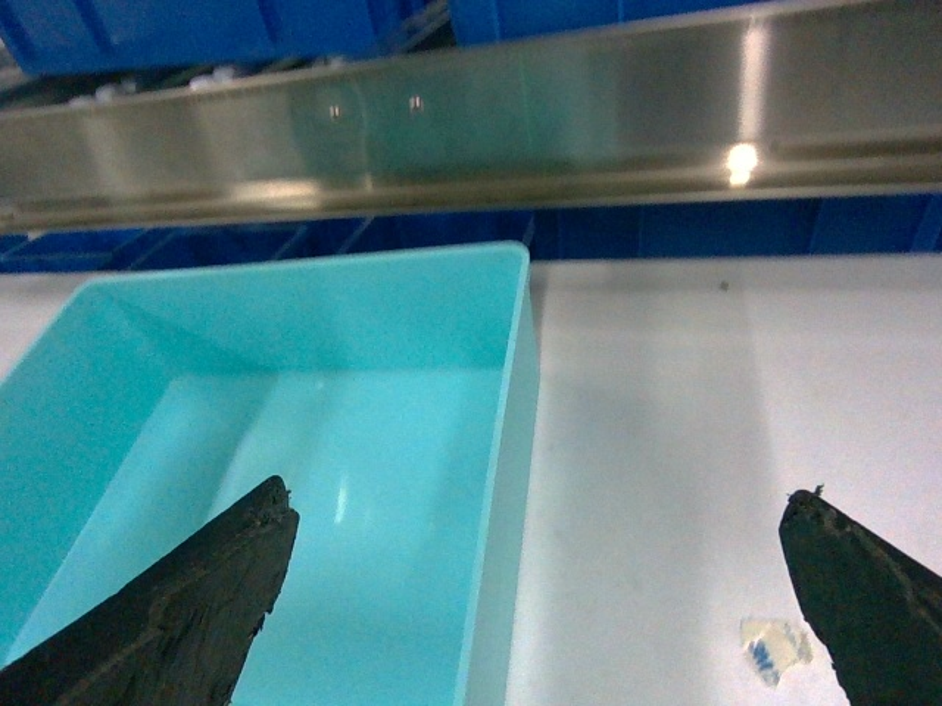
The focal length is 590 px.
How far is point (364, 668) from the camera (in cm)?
29.5
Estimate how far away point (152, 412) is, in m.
0.453
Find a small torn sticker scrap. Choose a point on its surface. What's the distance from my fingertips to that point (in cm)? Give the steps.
Where the fingertips would meet: pixel (535, 497), depth ~ 10.1 cm
Small torn sticker scrap: pixel (773, 647), depth ~ 26.9 cm
Forward = object depth - fingertip depth = 26.9 - 10.1 = 16.8 cm
Right of the fingertips ~ 12.4 cm
Down from the fingertips ~ 10.7 cm
Straight-line distance = sqrt(forward**2 + right**2 + down**2) = sqrt(16.8**2 + 12.4**2 + 10.7**2) = 23.5 cm
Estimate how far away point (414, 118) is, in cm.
36.9
